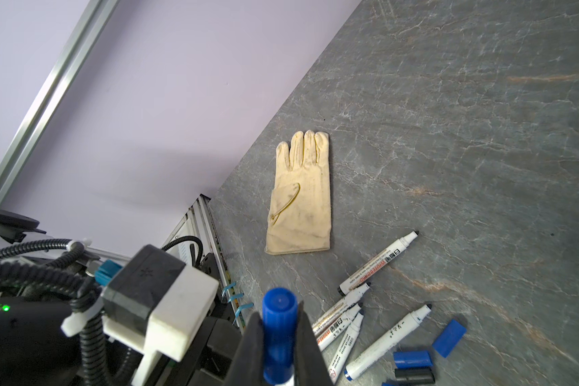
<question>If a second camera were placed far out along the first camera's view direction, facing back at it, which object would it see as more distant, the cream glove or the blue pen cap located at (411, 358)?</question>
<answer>The blue pen cap</answer>
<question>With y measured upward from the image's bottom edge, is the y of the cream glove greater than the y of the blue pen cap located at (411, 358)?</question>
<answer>Yes</answer>
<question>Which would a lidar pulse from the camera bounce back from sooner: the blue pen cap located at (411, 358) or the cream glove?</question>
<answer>The blue pen cap</answer>
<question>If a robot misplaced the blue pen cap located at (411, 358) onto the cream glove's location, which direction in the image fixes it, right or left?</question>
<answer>Right</answer>
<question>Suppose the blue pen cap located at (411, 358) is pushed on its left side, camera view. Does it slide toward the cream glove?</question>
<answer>No</answer>
